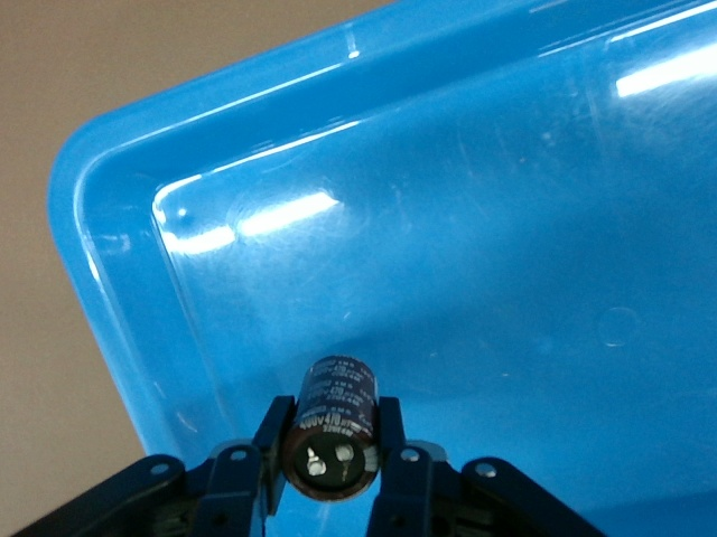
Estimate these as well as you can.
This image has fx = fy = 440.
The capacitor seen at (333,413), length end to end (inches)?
close to 1.8 in

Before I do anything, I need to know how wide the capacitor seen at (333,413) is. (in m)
Looks like 0.024 m.

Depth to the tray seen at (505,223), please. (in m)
0.169 m or so.

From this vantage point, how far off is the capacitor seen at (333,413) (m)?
Roughly 0.121 m.

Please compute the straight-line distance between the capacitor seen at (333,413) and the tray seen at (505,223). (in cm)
Around 9.9 cm.

